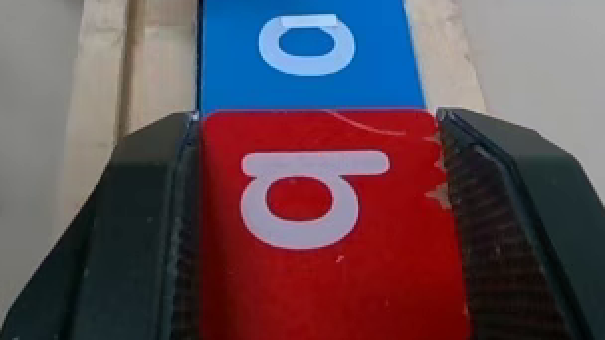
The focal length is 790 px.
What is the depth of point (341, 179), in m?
0.095
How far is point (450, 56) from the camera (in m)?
0.123
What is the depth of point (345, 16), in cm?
12.1
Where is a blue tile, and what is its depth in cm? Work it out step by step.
Pixel: (291, 38)
Opposite edges: (202, 42), (409, 38)
Size in pixels = √((409 - 202)² + (42 - 38)²) = 207 px
Actual size ≈ 3.1 cm
Distance from the camera = focal length · actual size / size in pixels = 790 · 3.1 / 207 = 11.8 cm
